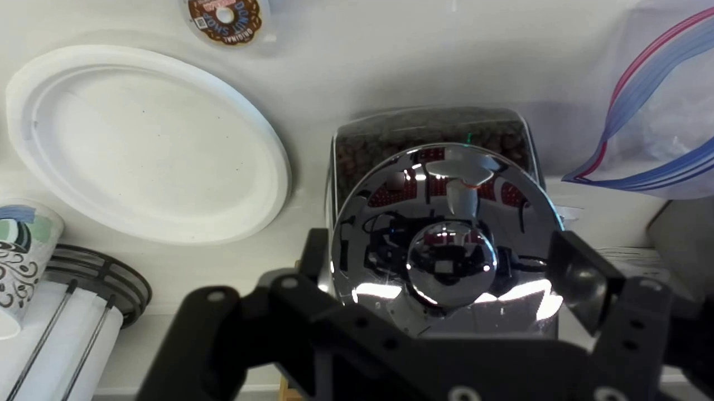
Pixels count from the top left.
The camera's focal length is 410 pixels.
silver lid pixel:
(385, 228)
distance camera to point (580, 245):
141 millimetres
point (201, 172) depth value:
380 millimetres
